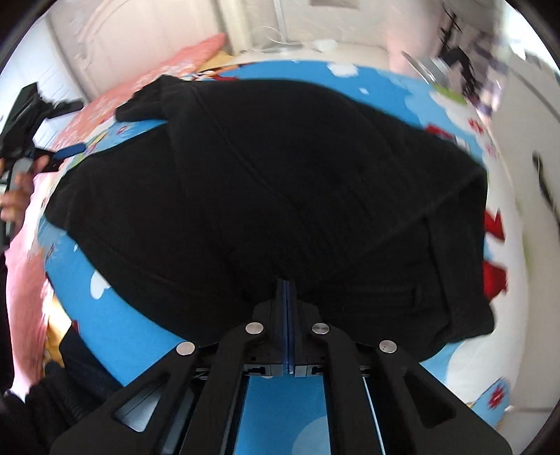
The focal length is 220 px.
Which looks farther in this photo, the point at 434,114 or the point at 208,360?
the point at 434,114

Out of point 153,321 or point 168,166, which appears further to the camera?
point 168,166

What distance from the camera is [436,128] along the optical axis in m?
0.203

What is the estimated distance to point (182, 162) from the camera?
19.7 cm

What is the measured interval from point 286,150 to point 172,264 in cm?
13.0

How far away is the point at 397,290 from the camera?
0.385ft

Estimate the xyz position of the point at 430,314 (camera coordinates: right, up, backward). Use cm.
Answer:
(9.4, -5.2, -10.5)

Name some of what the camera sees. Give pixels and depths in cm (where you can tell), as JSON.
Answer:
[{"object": "pants", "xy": [280, 157], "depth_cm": 16.3}, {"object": "dark sleeve", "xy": [52, 385]}]

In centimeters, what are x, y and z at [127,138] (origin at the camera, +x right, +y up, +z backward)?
(-30.5, 18.7, -31.8)

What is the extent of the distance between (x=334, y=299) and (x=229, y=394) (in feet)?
0.302

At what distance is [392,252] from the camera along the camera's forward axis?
125 millimetres

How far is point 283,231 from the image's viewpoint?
0.141m

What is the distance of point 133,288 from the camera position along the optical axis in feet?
0.517

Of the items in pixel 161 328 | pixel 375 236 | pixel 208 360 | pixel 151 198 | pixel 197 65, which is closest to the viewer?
pixel 208 360

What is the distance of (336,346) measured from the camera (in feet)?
0.214

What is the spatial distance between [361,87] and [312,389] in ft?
1.232

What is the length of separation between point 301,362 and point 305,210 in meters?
0.098

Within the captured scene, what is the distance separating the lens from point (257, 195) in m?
0.156
